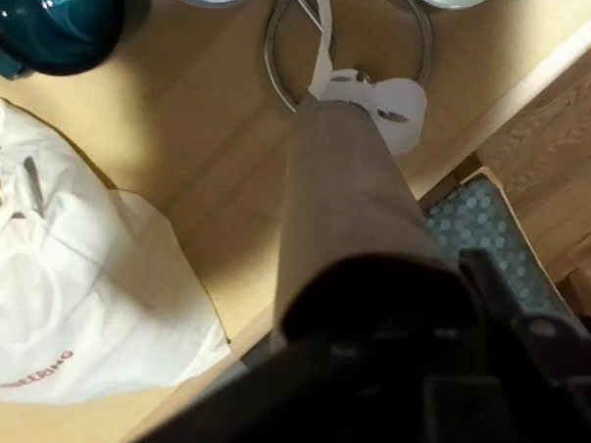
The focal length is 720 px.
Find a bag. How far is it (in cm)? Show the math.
Position in the image: (15, 275)
Edges: (8, 400), (66, 143)
Apparent size = sqrt((66 - 8)^2 + (400 - 143)^2) = 263 px
Real size: about 20.9 cm
Depth = focal length * real size / apparent size = 720 * 20.9 / 263 = 57.2 cm
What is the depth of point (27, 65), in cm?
49.5
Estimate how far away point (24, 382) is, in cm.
56.2
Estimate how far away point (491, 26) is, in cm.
55.3
